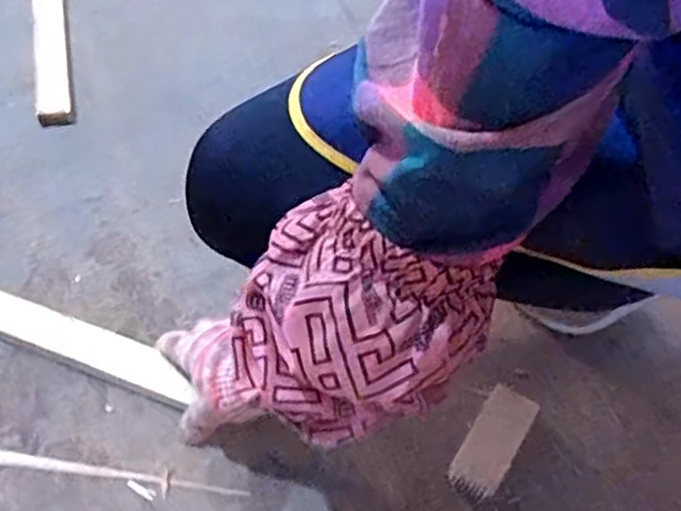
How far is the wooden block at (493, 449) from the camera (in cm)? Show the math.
Edge pixels: (520, 393), (465, 494)
Actual size ≈ 9.7 cm
Size in the image = √((520 − 465)² + (494 − 393)²) = 115 px
Focal length ≈ 670 px
Distance from the camera = focal length × actual size ÷ size in the image = 670 × 9.7 ÷ 115 = 56.5 cm
